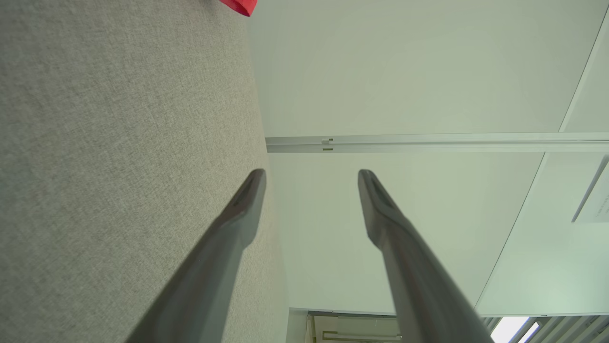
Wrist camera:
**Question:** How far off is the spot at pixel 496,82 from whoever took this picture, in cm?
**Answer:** 64.6 centimeters from the camera.

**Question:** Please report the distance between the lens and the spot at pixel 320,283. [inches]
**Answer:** Depth: 44.3 inches.

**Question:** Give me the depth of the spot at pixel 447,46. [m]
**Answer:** It's 0.621 meters away.

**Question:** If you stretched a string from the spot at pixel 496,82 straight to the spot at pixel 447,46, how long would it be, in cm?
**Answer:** Around 18.5 centimeters, point to point.

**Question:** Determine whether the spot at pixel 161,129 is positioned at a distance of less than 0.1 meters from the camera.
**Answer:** nope

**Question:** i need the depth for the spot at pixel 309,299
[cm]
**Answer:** Depth: 119.2 centimeters.

